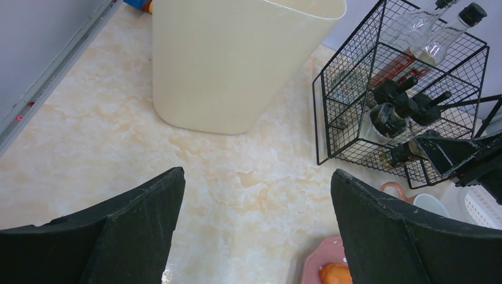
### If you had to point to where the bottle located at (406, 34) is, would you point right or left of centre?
right

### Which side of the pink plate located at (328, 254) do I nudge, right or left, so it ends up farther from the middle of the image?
left

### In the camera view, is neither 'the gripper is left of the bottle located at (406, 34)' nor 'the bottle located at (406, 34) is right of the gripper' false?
yes

